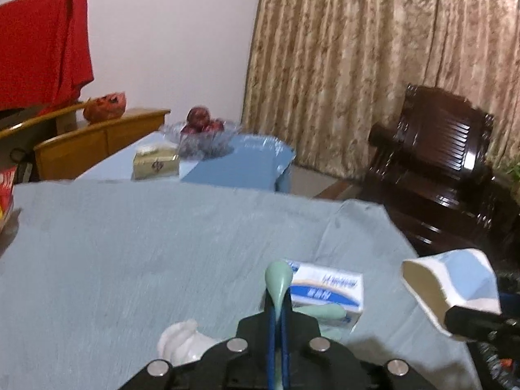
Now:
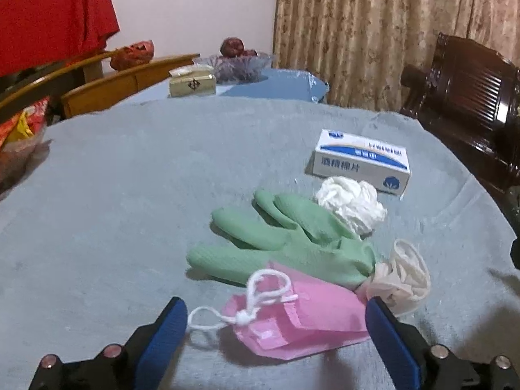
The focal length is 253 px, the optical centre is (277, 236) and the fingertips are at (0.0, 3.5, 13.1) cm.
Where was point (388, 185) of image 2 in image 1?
[341, 320]
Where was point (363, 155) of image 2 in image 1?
[316, 296]
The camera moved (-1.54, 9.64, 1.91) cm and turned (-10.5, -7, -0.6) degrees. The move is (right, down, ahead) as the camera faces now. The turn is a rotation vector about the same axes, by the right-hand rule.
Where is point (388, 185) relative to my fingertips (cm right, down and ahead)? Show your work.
Same point in image 1: (341, 320)
Lens distortion: too large to triangulate
Depth ~ 24.4 cm
Right of the camera ~ 11.7 cm
Down from the camera ~ -5.3 cm
From the fingertips = (right, down, depth) - fingertips = (11.7, -5.3, 24.4) - (0.0, 3.5, 13.1) = (11.7, -8.8, 11.3) cm
Would closing now pinch that exact spot? no
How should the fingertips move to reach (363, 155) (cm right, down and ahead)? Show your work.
Same point in image 1: (316, 296)
Lens distortion: too large to triangulate
Depth ~ 24.0 cm
Right of the camera ~ 8.8 cm
Down from the camera ~ -8.3 cm
From the fingertips = (right, down, depth) - fingertips = (8.8, -8.3, 24.0) - (0.0, 3.5, 13.1) = (8.8, -11.8, 10.9) cm
Would closing now pinch that exact spot? no
